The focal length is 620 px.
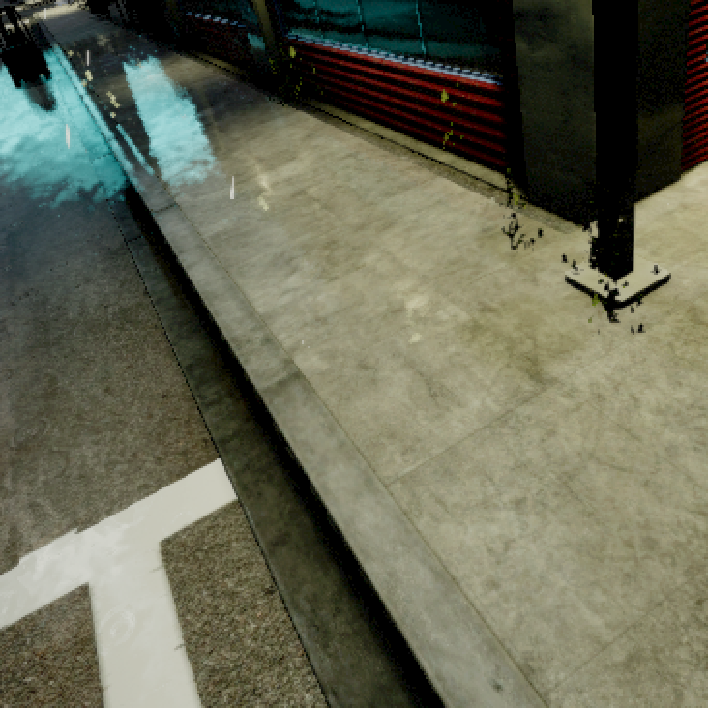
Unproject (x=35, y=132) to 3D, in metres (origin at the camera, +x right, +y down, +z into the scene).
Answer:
(-7.06, -4.95, 13.33)

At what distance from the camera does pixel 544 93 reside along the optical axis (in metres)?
4.97

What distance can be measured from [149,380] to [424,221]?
2.83 metres

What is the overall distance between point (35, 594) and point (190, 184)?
5405mm

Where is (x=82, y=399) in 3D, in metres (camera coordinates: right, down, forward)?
(-2.23, 0.34, 5.28)

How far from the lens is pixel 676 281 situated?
431cm

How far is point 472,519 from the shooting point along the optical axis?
10.8ft

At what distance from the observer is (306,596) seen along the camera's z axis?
341 cm

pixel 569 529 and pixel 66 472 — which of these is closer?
pixel 569 529

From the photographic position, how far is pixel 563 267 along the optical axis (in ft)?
15.5

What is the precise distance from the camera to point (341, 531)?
11.2 ft

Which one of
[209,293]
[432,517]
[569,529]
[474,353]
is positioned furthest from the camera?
[209,293]

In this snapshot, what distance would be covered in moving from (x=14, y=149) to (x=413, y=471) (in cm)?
1251

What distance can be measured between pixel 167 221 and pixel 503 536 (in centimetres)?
543

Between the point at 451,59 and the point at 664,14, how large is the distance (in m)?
2.56

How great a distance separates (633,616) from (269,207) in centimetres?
532

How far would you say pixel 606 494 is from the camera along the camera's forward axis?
321 cm

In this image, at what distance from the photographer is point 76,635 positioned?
143 inches

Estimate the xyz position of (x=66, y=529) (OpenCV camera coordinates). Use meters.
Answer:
(-1.84, 1.08, 4.24)

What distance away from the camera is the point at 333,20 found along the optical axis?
8.52 m

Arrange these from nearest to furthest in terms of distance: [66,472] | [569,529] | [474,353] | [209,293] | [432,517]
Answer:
[569,529]
[432,517]
[474,353]
[66,472]
[209,293]

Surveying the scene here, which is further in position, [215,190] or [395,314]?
[215,190]

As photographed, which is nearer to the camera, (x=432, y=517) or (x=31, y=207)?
(x=432, y=517)
